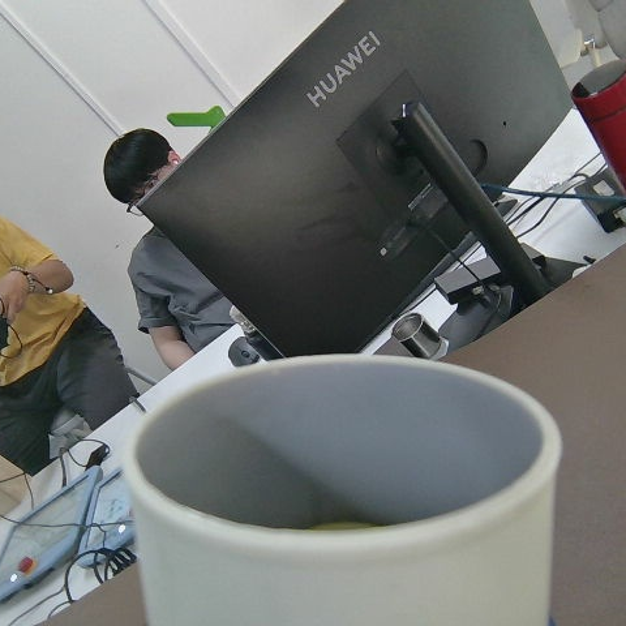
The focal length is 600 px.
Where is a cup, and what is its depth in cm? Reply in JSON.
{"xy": [420, 457], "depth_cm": 14.1}
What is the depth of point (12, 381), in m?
1.896
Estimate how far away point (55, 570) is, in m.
1.164
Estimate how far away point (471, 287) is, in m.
0.821
